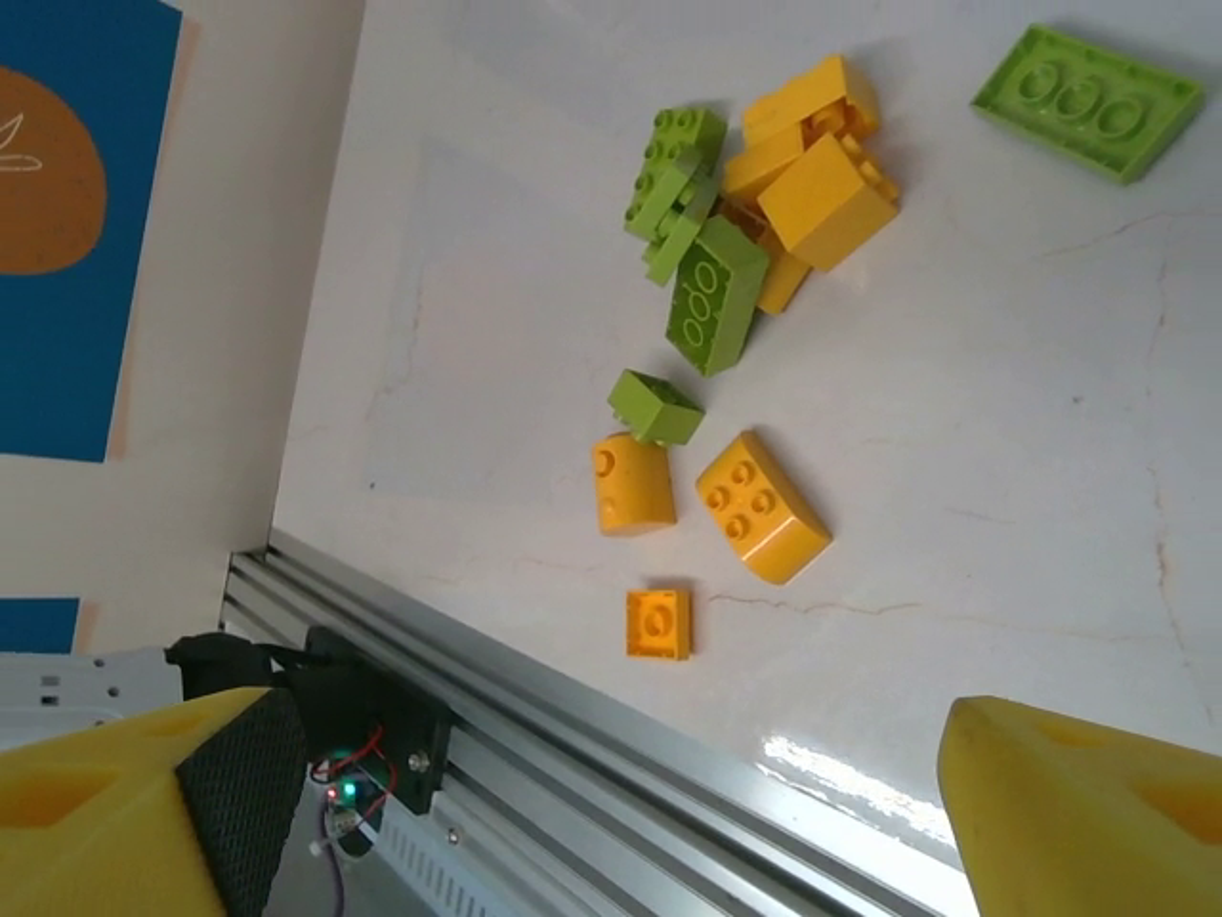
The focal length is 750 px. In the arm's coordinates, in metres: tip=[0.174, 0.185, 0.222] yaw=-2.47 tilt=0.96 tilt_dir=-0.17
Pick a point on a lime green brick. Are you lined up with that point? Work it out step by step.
Lime green brick: pixel (659, 415)
Where the gripper would land, going straight down: (1061, 651)
Gap right in the image ≈ -0.146 m
Gap up in the image ≈ 0.099 m
Image right, in the arm's axes = (cos(yaw), sin(yaw)) = (cos(-2.47), sin(-2.47)) = (-0.783, -0.622)
Image up, in the arm's axes = (-sin(yaw), cos(yaw)) = (0.622, -0.783)
Move = gap right × image right + gap up × image up = -0.146 × (-0.783, -0.622) + 0.099 × (0.622, -0.783) = (0.176, 0.013) m
Target = tip + move = (0.174, 0.185) + (0.176, 0.013) = (0.350, 0.198) m
Distance to move = √(0.176² + 0.013²) = 0.176 m
Lined up (within 0.02 m)? 0.176 ≥ 0.02, so no
